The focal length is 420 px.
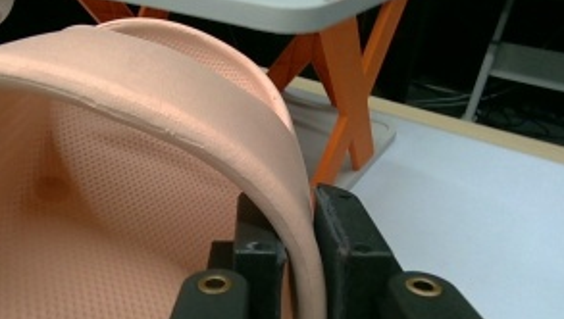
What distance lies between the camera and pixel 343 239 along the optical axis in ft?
0.254

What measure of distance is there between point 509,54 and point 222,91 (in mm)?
2124

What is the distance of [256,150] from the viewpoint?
3.15 inches

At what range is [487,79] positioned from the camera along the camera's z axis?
209.3cm

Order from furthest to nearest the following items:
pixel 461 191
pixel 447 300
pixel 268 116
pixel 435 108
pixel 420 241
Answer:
pixel 435 108 > pixel 461 191 > pixel 420 241 > pixel 268 116 > pixel 447 300

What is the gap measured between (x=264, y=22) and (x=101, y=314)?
15.8 centimetres

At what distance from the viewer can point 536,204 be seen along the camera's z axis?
390 millimetres

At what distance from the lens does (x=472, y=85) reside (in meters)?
2.282

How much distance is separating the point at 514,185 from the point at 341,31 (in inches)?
10.25

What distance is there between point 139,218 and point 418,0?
1744 mm

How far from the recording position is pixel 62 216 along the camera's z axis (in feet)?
0.487

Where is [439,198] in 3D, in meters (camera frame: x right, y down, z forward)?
(0.142, 0.036, 0.387)

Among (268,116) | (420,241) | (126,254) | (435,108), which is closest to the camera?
(268,116)

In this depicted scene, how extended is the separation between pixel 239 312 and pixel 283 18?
0.181 metres

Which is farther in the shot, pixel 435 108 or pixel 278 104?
pixel 435 108

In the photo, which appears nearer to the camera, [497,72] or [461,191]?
[461,191]

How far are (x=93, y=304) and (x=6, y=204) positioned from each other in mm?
43

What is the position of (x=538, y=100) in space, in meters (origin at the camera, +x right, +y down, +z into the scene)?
(1.264, -0.287, 2.184)

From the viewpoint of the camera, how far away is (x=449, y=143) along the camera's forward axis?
0.478m

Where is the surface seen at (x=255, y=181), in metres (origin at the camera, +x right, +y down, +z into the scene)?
(-0.005, 0.004, 0.076)

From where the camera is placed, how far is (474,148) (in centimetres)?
47.0

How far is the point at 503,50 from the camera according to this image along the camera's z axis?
6.300ft

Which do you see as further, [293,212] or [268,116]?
[268,116]
